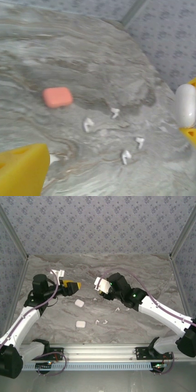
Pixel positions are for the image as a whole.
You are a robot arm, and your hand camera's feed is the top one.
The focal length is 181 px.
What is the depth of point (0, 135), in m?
0.286
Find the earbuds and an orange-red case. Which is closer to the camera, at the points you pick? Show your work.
Earbuds: at (115, 112), depth ≈ 48.4 cm
Orange-red case: at (57, 97), depth ≈ 37.4 cm
Compare the depths: 37.4 < 48.4
Closer: orange-red case
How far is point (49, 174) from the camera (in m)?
0.298
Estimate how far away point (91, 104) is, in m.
0.448
